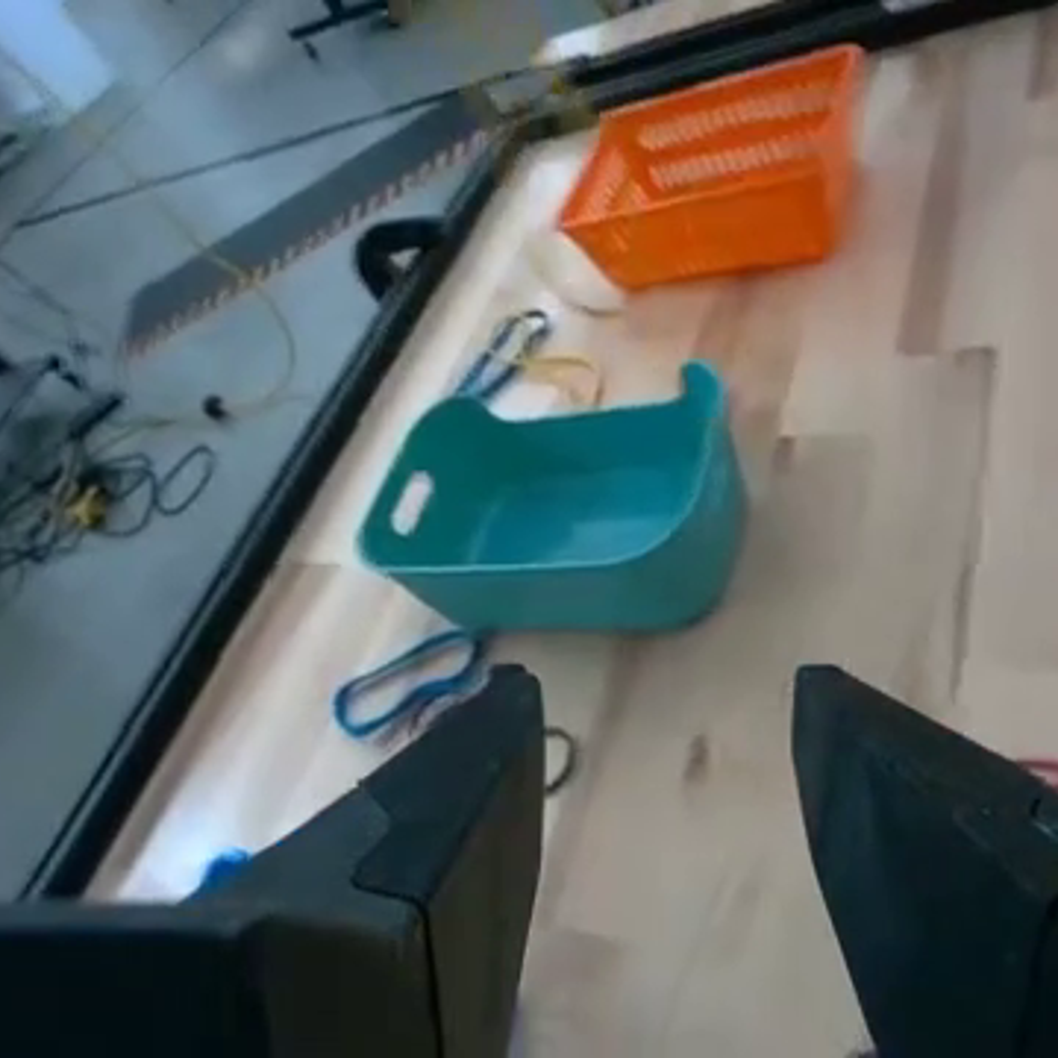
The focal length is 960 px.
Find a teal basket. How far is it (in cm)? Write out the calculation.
Location: (553, 524)
Edge pixels: (359, 543), (742, 485)
Apparent size = √((742 − 359)² + (543 − 485)²) = 387 px
Actual size ≈ 16.1 cm
Distance = focal length × actual size / apparent size = 960 × 16.1 / 387 = 39.9 cm
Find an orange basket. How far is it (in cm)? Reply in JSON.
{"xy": [709, 195], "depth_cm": 46.4}
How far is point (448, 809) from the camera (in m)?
0.071
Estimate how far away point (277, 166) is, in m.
3.675
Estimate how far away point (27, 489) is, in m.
2.807
